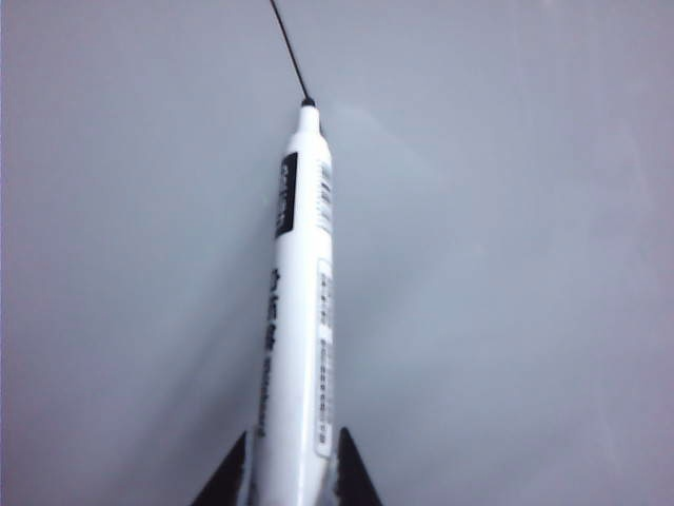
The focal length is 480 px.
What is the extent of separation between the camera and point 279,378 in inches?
3.70

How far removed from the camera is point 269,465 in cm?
8.2

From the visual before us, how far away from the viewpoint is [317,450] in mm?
87

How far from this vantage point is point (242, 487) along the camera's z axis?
0.079 m

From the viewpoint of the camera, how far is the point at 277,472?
0.081 meters
